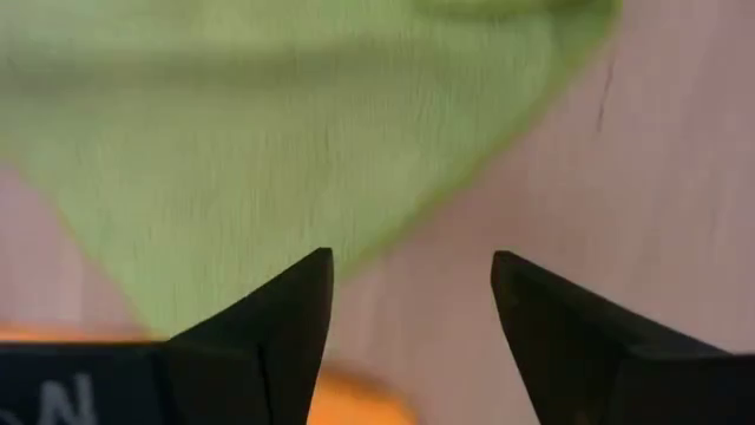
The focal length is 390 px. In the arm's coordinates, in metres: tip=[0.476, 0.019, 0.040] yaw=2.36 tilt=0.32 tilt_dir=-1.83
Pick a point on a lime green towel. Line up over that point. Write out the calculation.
Lime green towel: pixel (237, 131)
Where the gripper would land: (422, 252)
Gap right in the picture ≈ -0.074 m
Gap up in the picture ≈ 0.048 m
Picture right, in the arm's axes = (cos(yaw), sin(yaw)) = (cos(2.36), sin(2.36)) = (-0.710, 0.704)
Picture up, in the arm's axes = (-sin(yaw), cos(yaw)) = (-0.704, -0.710)
Move = gap right * picture right + gap up * picture up = -0.074 * (-0.710, 0.704) + 0.048 * (-0.704, -0.710) = (0.019, -0.086) m
Goal = tip + move = (0.476, 0.019) + (0.019, -0.086) = (0.495, -0.067) m
Distance to move = sqrt(0.019^2 + (-0.086)^2) = 0.088 m
Lined up to begin with (within 0.02 m)? 0.088 >= 0.02, so no
